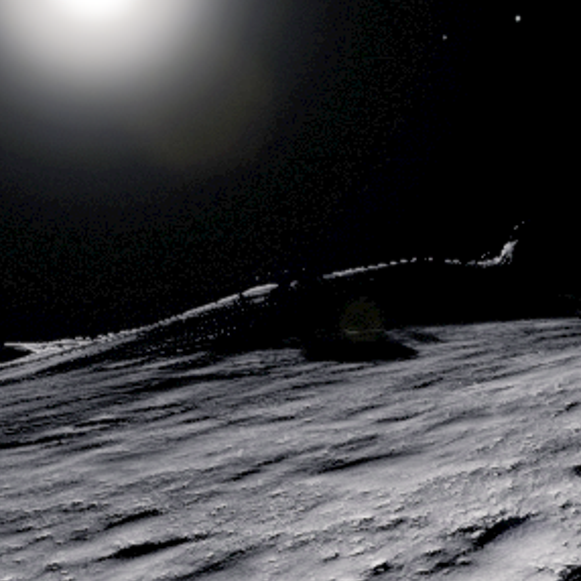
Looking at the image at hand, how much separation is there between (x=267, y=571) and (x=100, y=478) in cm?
489

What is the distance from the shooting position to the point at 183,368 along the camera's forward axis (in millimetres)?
17498

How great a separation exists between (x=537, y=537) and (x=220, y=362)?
14.2 meters

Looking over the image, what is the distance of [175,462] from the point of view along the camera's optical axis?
29.3ft

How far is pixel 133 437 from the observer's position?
36.6 ft

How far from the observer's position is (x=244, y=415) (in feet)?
36.8

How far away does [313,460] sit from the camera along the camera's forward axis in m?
7.64

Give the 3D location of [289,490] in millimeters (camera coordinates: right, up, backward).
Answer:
(-13, -2088, -6619)

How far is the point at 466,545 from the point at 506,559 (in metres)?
0.43

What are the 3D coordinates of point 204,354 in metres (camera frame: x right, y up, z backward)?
(-2.29, -1.95, -19.08)

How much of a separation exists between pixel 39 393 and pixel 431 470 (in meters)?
14.2

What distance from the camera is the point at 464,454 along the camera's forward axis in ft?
20.6

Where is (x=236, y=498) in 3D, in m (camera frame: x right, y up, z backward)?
(-0.55, -2.19, -6.74)

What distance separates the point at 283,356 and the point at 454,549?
42.8 ft

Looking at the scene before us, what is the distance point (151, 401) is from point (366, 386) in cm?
493

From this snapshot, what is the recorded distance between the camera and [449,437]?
7060mm

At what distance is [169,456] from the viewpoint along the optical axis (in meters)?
9.34

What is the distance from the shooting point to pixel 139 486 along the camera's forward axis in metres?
8.03
